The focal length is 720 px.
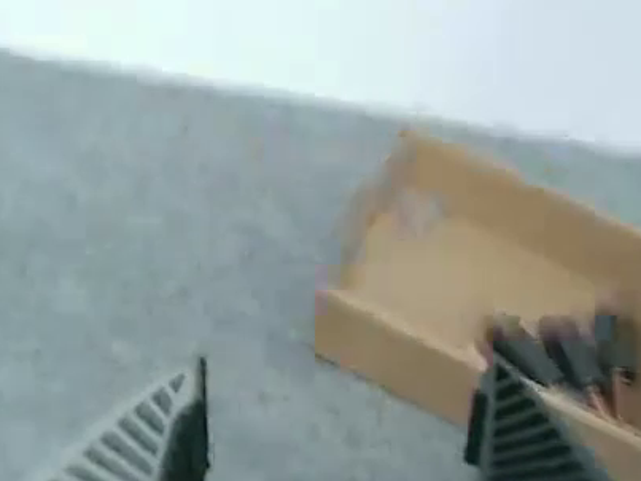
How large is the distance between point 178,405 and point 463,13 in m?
0.41

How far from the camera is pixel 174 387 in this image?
117mm

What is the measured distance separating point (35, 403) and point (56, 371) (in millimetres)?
14

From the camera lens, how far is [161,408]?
111 mm

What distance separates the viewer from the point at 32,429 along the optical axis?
24.1cm

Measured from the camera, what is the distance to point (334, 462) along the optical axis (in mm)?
268

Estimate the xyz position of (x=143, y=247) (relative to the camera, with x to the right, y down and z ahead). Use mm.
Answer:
(-77, 3, 310)

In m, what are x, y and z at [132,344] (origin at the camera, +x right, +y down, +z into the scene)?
(-0.073, 0.040, 0.275)

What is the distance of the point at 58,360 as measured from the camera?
0.856 ft

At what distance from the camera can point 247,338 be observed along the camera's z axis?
0.967 ft

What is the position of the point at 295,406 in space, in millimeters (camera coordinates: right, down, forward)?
(-10, 65, 279)

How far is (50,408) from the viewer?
0.812 ft

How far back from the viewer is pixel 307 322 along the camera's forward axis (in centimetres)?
31.0

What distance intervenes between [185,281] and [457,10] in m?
0.27

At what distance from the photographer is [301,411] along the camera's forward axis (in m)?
0.28

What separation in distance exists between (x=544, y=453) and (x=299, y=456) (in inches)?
7.15
